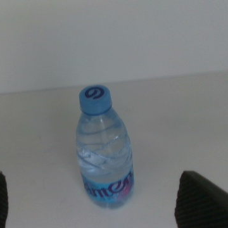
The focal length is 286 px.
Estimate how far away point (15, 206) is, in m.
0.395
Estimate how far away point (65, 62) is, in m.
0.548
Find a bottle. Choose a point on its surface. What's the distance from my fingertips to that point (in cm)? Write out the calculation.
Where the fingertips would meet: at (93, 190), depth ≈ 11.9 cm
Bottle: at (105, 152), depth ≈ 29.2 cm
Forward = object depth - fingertip depth = 29.2 - 11.9 = 17.3 cm
Right of the fingertips ≈ 2.2 cm
Down from the fingertips ≈ 0.7 cm
Distance = sqrt(forward^2 + right^2 + down^2) = sqrt(17.3^2 + 2.2^2 + 0.7^2) = 17.5 cm
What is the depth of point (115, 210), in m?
0.364
